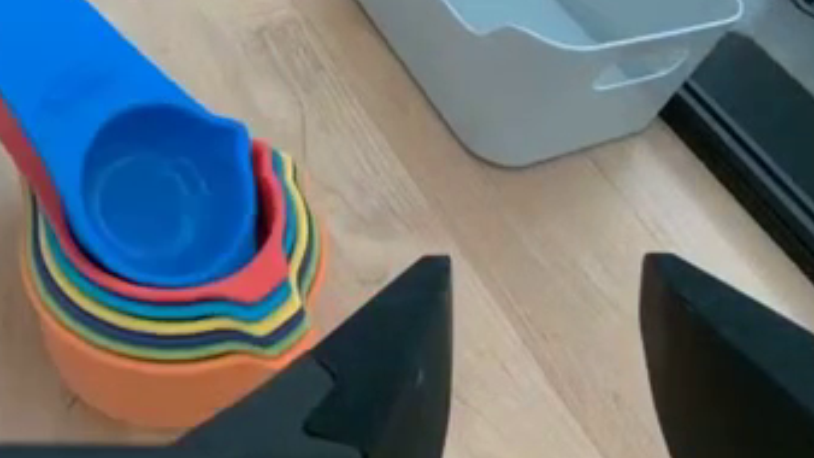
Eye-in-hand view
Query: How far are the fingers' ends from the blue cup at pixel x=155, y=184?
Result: 14.2 cm
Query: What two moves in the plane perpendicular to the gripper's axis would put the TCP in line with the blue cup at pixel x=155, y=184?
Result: 9.6 cm left, 2.8 cm down
